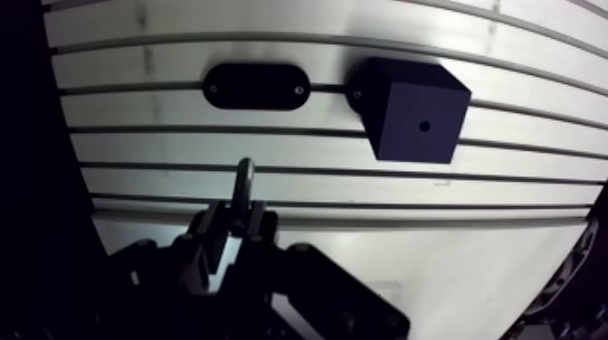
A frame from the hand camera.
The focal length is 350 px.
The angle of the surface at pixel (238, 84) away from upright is 67°.
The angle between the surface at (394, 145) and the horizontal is 2°.
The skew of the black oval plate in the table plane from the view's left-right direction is 4°.
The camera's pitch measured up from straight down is 33°.
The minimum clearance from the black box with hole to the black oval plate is 4 cm.
